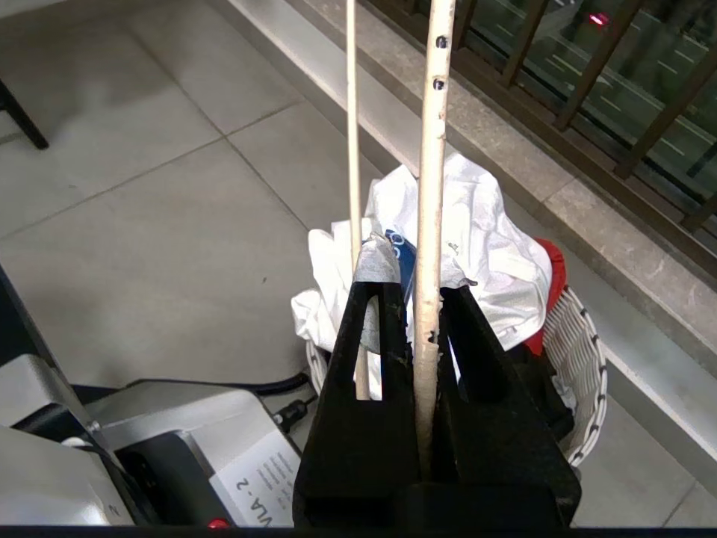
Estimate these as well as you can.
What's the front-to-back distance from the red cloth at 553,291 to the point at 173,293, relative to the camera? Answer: 0.343 m
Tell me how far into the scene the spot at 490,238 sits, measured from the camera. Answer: 0.591 m
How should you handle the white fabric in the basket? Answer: Pinch a loose fold gently and lift it slowly so it doesn't snag on the basket's rim.
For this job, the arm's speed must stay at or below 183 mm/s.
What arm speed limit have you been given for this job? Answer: The arm speed limit is 183 mm/s.
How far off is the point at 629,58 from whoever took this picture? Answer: 0.690 m
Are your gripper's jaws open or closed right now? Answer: They look closed or nearly closed, with the tips close together.
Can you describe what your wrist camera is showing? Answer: I see my black gripper above a white woven basket holding white and red fabric, with two thin pale rods in front, a tiled floor, grey equipment at the lower left, and a railing overlooking a road.
